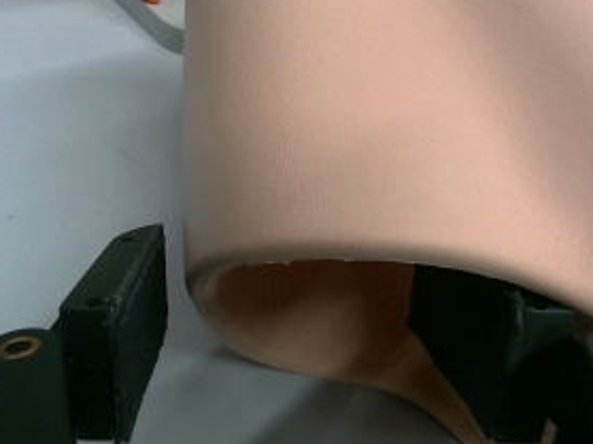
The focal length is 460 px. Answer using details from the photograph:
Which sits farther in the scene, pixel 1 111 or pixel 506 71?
pixel 1 111

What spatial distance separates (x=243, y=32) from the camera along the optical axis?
76 mm

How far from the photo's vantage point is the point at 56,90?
171 millimetres

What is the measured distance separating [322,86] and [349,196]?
1.9cm

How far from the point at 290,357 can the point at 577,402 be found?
75mm

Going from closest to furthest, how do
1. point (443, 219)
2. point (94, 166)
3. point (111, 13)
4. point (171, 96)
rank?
point (443, 219) < point (94, 166) < point (171, 96) < point (111, 13)

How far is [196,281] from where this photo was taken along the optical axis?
0.073 metres

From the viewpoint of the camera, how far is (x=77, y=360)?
2.51 inches

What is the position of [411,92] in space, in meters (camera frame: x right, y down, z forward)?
(0.017, -0.020, 0.072)

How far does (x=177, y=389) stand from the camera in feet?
0.385

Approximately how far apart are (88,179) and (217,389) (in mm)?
82

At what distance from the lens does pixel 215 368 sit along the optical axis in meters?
0.124

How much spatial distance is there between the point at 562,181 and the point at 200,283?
57 mm

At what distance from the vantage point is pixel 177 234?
147 millimetres

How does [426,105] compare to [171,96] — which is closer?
[426,105]

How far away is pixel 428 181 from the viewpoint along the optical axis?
6.5 cm

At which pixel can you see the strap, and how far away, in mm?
(438, 132), 69 mm

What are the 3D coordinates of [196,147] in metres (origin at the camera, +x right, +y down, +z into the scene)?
(-0.017, -0.012, 0.076)
